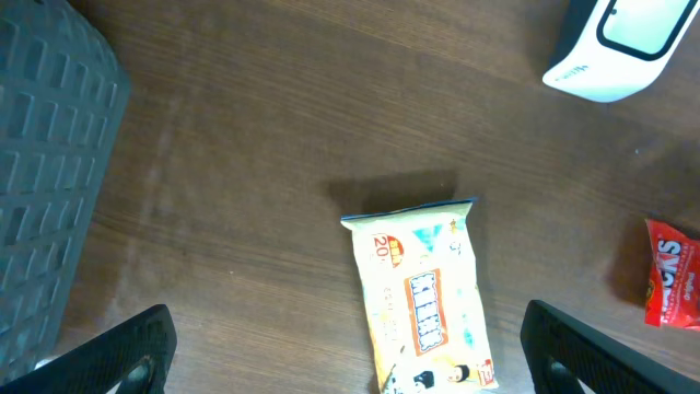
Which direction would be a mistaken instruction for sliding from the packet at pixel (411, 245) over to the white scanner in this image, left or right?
Left

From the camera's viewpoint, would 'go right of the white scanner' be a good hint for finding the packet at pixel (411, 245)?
No

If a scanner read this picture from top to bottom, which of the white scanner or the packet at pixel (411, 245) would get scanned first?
The white scanner

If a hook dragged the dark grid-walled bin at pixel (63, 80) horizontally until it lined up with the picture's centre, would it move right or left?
Right

